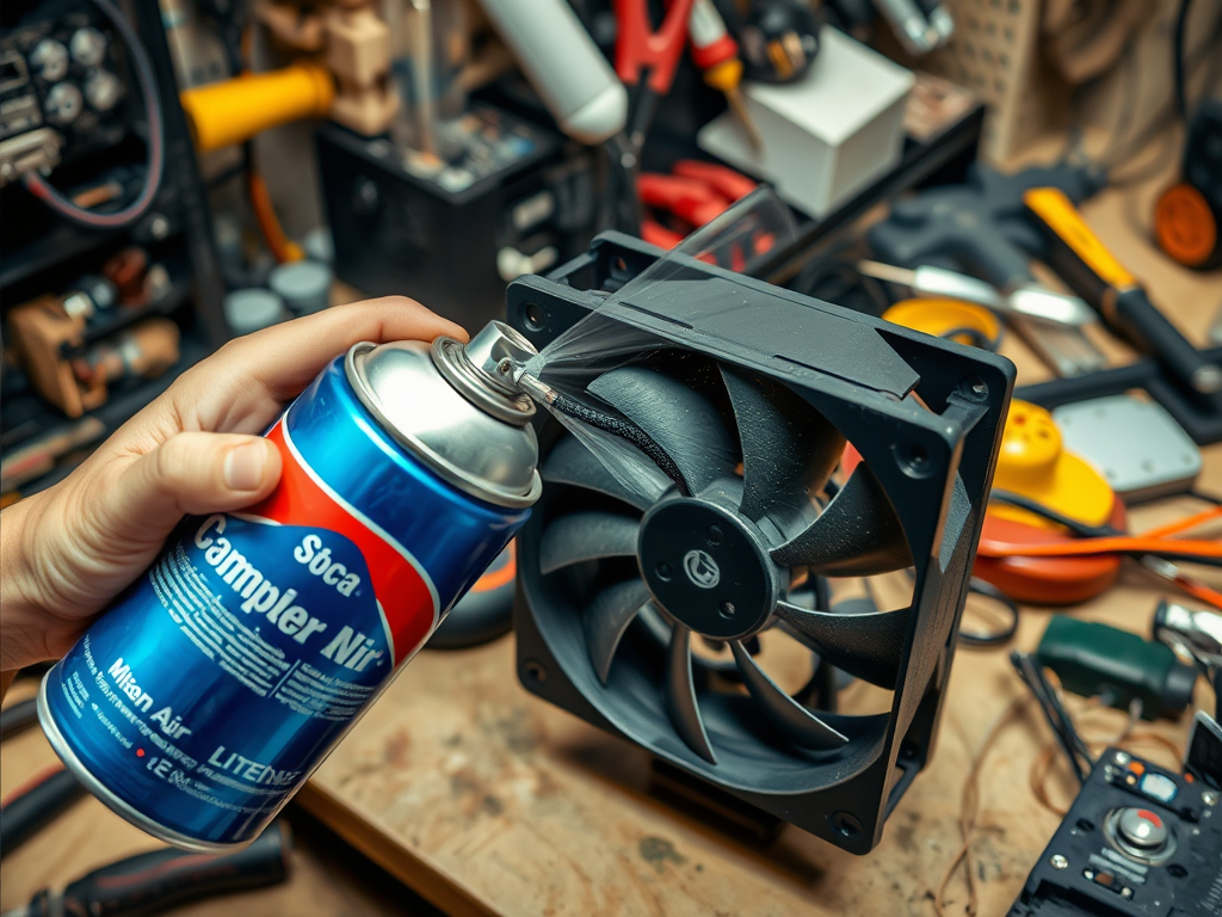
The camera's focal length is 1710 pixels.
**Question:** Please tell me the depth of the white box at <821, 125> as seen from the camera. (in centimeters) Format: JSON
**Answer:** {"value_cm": 69.2}

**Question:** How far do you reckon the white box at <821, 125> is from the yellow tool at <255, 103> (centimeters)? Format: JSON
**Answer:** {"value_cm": 22.7}

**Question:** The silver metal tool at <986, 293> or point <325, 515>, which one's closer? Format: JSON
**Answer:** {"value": "point <325, 515>"}

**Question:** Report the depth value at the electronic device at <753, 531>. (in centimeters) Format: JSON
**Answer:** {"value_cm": 45.1}

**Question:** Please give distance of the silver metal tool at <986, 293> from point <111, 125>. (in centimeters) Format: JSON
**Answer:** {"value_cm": 34.1}

